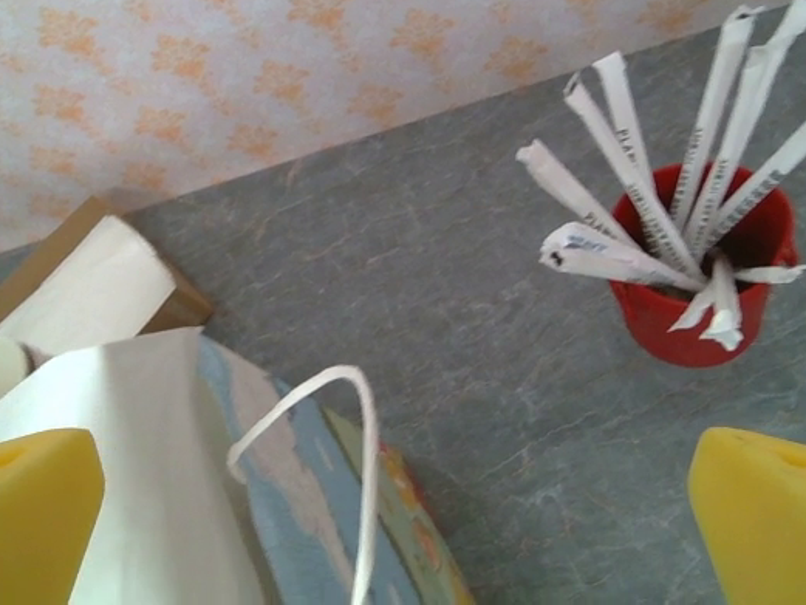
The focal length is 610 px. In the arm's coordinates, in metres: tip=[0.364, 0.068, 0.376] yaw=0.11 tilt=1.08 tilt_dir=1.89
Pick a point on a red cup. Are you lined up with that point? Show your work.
Red cup: pixel (760, 242)
Going straight down, the gripper lands at: (608, 580)
Error right in the image ≈ 0.131 m
Error up in the image ≈ 0.175 m
Image right, in the arm's axes = (cos(yaw), sin(yaw)) = (cos(0.11), sin(0.11)) = (0.994, 0.110)
Image up, in the arm's axes = (-sin(yaw), cos(yaw)) = (-0.110, 0.994)
Move = error right × image right + error up × image up = 0.131 × (0.994, 0.110) + 0.175 × (-0.110, 0.994) = (0.111, 0.188) m
New position = tip + move = (0.364, 0.068) + (0.111, 0.188) = (0.475, 0.256) m
Distance to move = √(0.111² + 0.188²) = 0.218 m
Lined up (within 0.02 m)? 0.218 ≥ 0.02, so no
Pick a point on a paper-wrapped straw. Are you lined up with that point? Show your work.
Paper-wrapped straw: pixel (735, 31)
Going straight down, the gripper lands at: (608, 580)
Error right in the image ≈ 0.127 m
Error up in the image ≈ 0.237 m
Image right, in the arm's axes = (cos(yaw), sin(yaw)) = (cos(0.11), sin(0.11)) = (0.994, 0.110)
Image up, in the arm's axes = (-sin(yaw), cos(yaw)) = (-0.110, 0.994)
Move = error right × image right + error up × image up = 0.127 × (0.994, 0.110) + 0.237 × (-0.110, 0.994) = (0.100, 0.250) m
New position = tip + move = (0.364, 0.068) + (0.100, 0.250) = (0.464, 0.318) m
Distance to move = √(0.100² + 0.250²) = 0.269 m
Lined up (within 0.02 m)? 0.269 ≥ 0.02, so no
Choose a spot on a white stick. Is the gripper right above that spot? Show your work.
White stick: pixel (662, 237)
Going straight down, the gripper lands at: (608, 580)
Error right in the image ≈ 0.073 m
Error up in the image ≈ 0.169 m
Image right, in the arm's axes = (cos(yaw), sin(yaw)) = (cos(0.11), sin(0.11)) = (0.994, 0.110)
Image up, in the arm's axes = (-sin(yaw), cos(yaw)) = (-0.110, 0.994)
Move = error right × image right + error up × image up = 0.073 × (0.994, 0.110) + 0.169 × (-0.110, 0.994) = (0.054, 0.176) m
New position = tip + move = (0.364, 0.068) + (0.054, 0.176) = (0.418, 0.244) m
Distance to move = √(0.054² + 0.176²) = 0.184 m
Lined up (within 0.02 m)? 0.184 ≥ 0.02, so no
